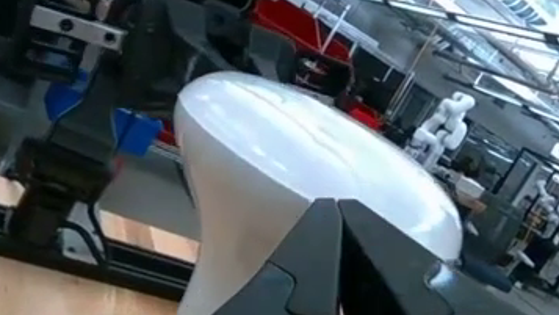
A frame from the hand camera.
How far is the surface at (11, 220) away from the surface at (7, 188)? No need to be exact. roughly 10 cm
How much distance separates the camera from the surface at (11, 220)? No need to be exact. roughly 52 cm
Compare the depth of the surface at (173, 13) and the surface at (7, 188); which is closer to the camera? the surface at (173, 13)
Judging from the image, how far is the surface at (173, 13) from the surface at (32, 190)? No need to be exact. roughly 34 cm
Pick the nearer of the surface at (0, 21) and the surface at (90, 242). the surface at (90, 242)
